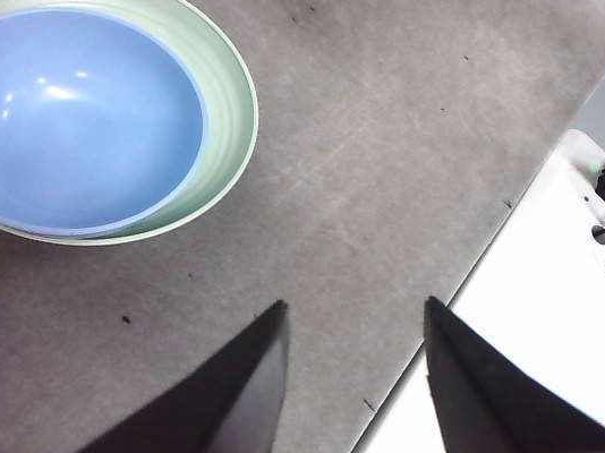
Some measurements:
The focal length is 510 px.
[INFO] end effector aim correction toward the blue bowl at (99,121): left: 6.2in / up: 0.0in
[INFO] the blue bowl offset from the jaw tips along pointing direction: 8.0in
